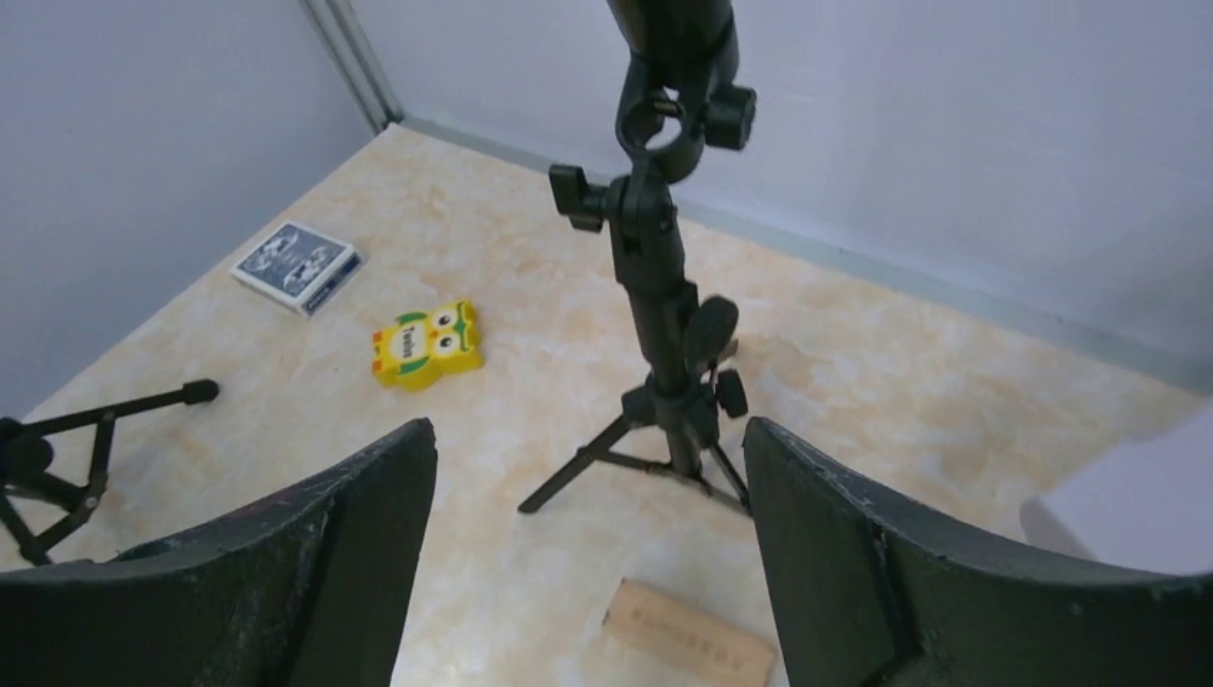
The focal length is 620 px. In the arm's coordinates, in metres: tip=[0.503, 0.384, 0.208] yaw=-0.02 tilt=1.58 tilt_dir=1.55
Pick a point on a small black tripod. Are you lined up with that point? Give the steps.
Small black tripod: at (27, 454)
Where the gripper would land if it went straight down: (661, 637)
Gap right in the picture ≈ -0.327 m
Gap up in the picture ≈ 0.087 m
Picture right, in the arm's axes = (cos(yaw), sin(yaw)) = (cos(-0.02), sin(-0.02)) = (1.000, -0.020)
Picture up, in the arm's axes = (-sin(yaw), cos(yaw)) = (0.020, 1.000)
Move = gap right · picture right + gap up · picture up = -0.327 · (1.000, -0.020) + 0.087 · (0.020, 1.000) = (-0.325, 0.094) m
Target = tip + move = (0.503, 0.384) + (-0.325, 0.094) = (0.178, 0.478) m
Distance to move = √((-0.325)² + 0.094²) = 0.338 m
Lined up (within 0.02 m)? 0.338 ≥ 0.02, so no
